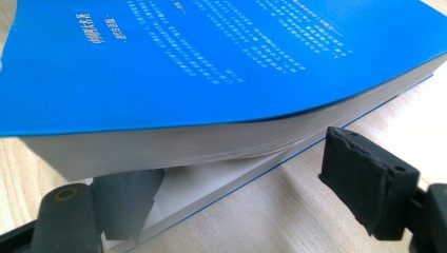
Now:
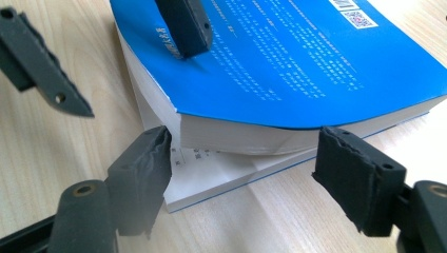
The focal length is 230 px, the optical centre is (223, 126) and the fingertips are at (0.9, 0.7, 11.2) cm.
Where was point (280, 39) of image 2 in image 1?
[242, 9]
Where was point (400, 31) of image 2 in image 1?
out of view
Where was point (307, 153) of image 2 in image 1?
[293, 146]
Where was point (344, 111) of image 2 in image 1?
[331, 85]
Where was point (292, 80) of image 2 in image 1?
[260, 55]
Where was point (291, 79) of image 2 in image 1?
[258, 54]
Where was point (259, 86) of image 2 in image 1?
[213, 68]
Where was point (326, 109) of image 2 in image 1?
[306, 85]
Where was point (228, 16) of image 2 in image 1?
out of view
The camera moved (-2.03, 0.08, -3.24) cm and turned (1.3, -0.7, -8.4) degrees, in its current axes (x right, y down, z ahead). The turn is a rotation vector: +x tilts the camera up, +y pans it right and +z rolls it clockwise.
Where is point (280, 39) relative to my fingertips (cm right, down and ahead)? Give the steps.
In image 1: (242, 9)
Lens distortion: small
Without the rotation = (242, 9) rotated by (-1.3, 0.7, 8.4) degrees = (261, 19)
Parallax in y = 19 - 39 = -20 px
Pixels from centre = 19 - 126 = -107 px
Depth = (focal length × move down - pixels from centre × move ahead) / parallax = (230 × 0.08 - (-107) × (-3.24)) / (-20) = (18.4 - 346.68) / (-20) = -328.28 / (-20) = 16.4 cm
Right of the camera = (x - centre x) × depth / focal length = (280 - 223) × 16.4 / 230 = 4.1 cm
Down from the camera = (y - centre y) × depth / focal length = (39 - 126) × 16.4 / 230 = -6.2 cm
Offset = (right, down, depth) - fingertips = (4.1, -6.2, 16.4) - (0.9, 0.7, 11.2) = (3.2, -6.9, 5.2) cm
Between the fingers? no
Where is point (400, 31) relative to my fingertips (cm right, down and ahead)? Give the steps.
In image 1: out of view, so can't triangulate
Depth by eye ≈ 20.4 cm
Right of the camera ≈ 15.9 cm
Down from the camera ≈ -8.5 cm
Offset = (right, down, depth) - fingertips = (15.9, -8.5, 20.4) - (0.9, 0.7, 11.2) = (15.0, -9.2, 9.2) cm
Between the fingers? no
